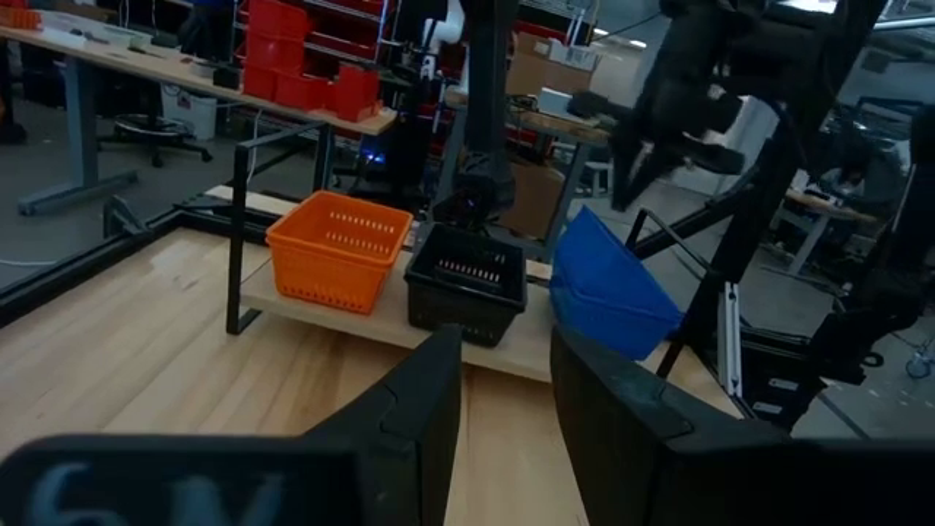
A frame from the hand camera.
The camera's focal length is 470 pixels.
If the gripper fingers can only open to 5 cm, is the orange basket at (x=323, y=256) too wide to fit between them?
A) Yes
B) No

A) Yes

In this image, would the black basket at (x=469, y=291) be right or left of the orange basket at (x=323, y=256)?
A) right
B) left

A) right

